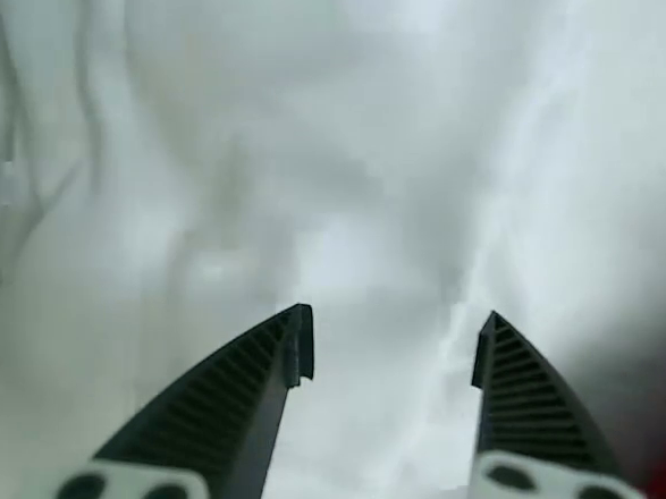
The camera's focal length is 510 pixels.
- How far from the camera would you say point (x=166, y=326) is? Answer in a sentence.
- It's roughly 0.175 m from the lens.
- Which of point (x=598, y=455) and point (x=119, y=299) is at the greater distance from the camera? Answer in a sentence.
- Point (x=119, y=299) is more distant.
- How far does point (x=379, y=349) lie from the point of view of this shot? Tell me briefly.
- 0.172 m from the camera.
